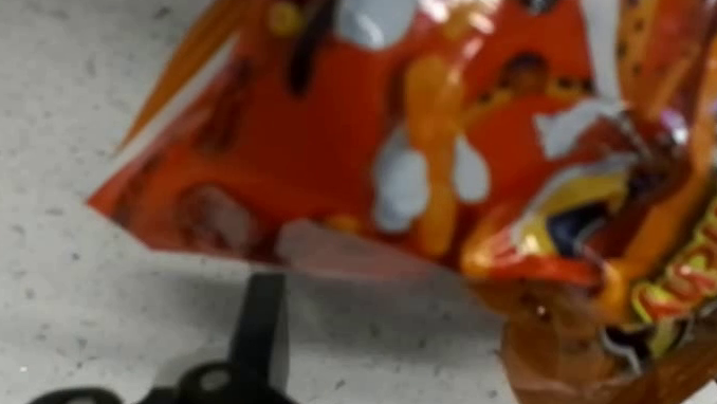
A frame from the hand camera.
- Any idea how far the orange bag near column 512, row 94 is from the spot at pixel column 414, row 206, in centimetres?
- Estimated: 1.7 centimetres.
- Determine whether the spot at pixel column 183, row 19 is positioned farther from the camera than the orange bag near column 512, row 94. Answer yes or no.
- yes
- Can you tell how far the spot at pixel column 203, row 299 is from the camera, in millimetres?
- Roughly 167 millimetres from the viewpoint.
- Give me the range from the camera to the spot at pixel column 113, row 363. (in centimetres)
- That's 17.8 centimetres.
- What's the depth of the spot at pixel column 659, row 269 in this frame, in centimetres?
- About 9.9 centimetres.
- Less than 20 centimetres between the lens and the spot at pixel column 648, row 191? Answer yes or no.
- yes
